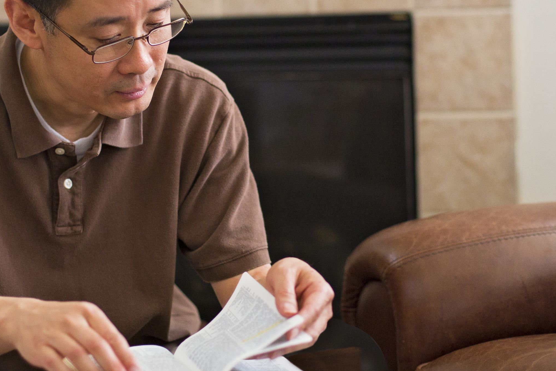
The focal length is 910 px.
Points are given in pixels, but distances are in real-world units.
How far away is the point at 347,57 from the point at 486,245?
953 millimetres

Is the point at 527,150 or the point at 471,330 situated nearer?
the point at 471,330

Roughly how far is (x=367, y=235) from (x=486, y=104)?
1.43 feet

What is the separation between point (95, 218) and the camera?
4.35 ft

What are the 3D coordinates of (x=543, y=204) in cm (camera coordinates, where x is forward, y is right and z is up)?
(148, 43, -3)

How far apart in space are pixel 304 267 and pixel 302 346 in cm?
11

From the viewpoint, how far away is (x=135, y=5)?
3.88 feet

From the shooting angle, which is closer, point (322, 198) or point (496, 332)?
point (496, 332)

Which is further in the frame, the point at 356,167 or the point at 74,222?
the point at 356,167

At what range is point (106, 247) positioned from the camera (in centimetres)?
135

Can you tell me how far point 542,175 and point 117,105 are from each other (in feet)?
4.21

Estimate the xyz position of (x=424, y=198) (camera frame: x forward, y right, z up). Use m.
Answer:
(2.24, 0.36, -0.03)

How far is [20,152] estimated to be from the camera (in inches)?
50.7

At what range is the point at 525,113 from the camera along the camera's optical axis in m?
2.19

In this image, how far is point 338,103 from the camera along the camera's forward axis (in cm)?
224

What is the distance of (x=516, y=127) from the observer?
2194mm

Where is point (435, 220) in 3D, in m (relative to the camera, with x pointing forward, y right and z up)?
(1.43, 0.25, -0.05)

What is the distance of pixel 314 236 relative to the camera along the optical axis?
2.29 meters

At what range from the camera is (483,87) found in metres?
2.19

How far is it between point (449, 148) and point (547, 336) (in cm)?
95

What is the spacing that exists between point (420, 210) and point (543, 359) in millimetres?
1077
